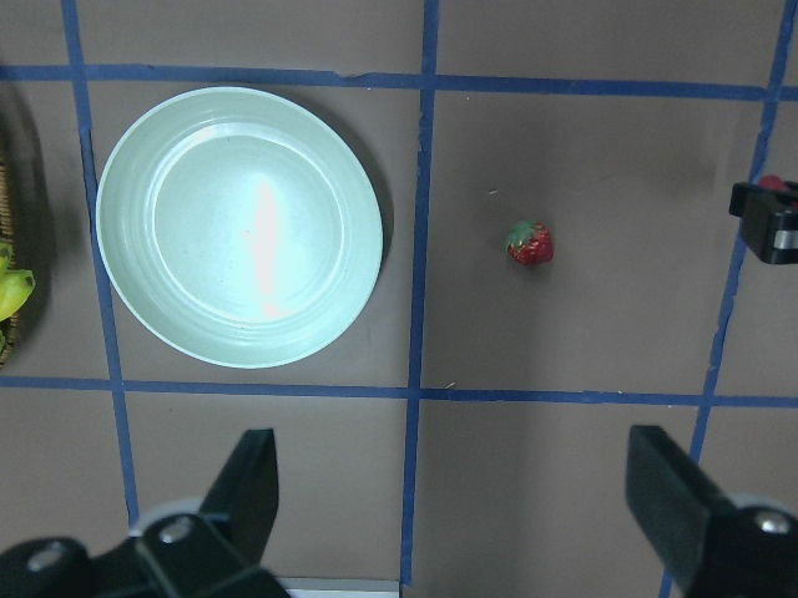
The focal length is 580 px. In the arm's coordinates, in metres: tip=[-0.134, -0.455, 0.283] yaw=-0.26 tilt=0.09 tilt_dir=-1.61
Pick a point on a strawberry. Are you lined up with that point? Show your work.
Strawberry: pixel (530, 246)
Spot straight below the gripper: (424, 238)
Error right in the image ≈ 0.073 m
Error up in the image ≈ -0.002 m
Image right, in the arm's axes = (cos(yaw), sin(yaw)) = (cos(-0.26), sin(-0.26)) = (0.966, -0.257)
Image up, in the arm's axes = (-sin(yaw), cos(yaw)) = (0.257, 0.966)
Move = error right × image right + error up × image up = 0.073 × (0.966, -0.257) + (-0.002) × (0.257, 0.966) = (0.070, -0.021) m
Goal = tip + move = (-0.134, -0.455) + (0.070, -0.021) = (-0.064, -0.476) m
Length of the move = √(0.070² + (-0.021)²) = 0.073 m
Lined up (within 0.02 m)? 0.073 ≥ 0.02, so no
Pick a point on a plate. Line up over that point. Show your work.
Plate: pixel (240, 224)
Spot straight below the gripper: (424, 238)
Error right in the image ≈ -0.135 m
Error up in the image ≈ 0.014 m
Image right, in the arm's axes = (cos(yaw), sin(yaw)) = (cos(-0.26), sin(-0.26)) = (0.966, -0.257)
Image up, in the arm's axes = (-sin(yaw), cos(yaw)) = (0.257, 0.966)
Move = error right × image right + error up × image up = -0.135 × (0.966, -0.257) + 0.014 × (0.257, 0.966) = (-0.127, 0.048) m
Goal = tip + move = (-0.134, -0.455) + (-0.127, 0.048) = (-0.261, -0.407) m
Length of the move = √((-0.127)² + 0.048²) = 0.136 m
Lined up before the move (within 0.02 m)? 0.136 ≥ 0.02, so no
